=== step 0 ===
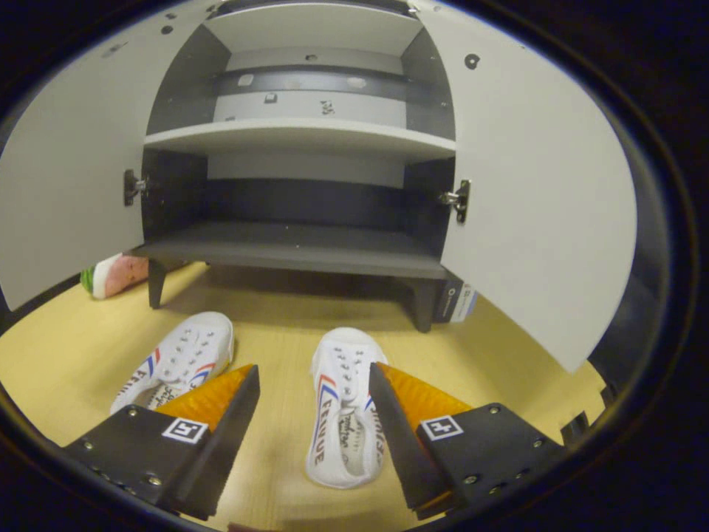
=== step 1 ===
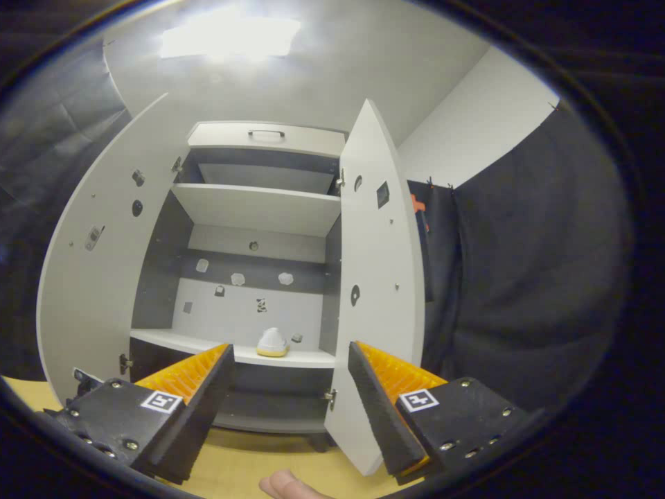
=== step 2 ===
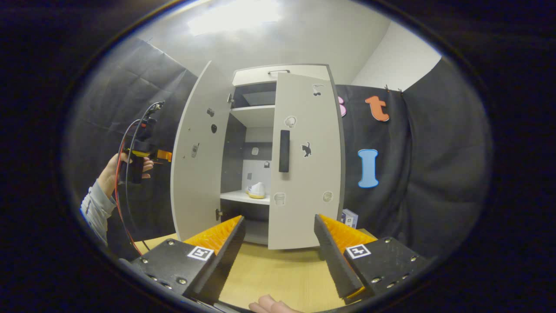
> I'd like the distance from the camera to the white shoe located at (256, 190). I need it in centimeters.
57
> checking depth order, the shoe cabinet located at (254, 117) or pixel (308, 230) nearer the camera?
pixel (308, 230)
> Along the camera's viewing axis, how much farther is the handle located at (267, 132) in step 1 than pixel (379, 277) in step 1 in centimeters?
31
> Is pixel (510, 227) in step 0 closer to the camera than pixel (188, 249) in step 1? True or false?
true
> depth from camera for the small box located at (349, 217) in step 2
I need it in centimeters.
51
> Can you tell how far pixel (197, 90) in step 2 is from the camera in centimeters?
37
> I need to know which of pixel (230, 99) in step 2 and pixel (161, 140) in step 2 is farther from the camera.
pixel (161, 140) in step 2
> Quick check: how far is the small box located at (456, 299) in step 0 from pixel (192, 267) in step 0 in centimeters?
60
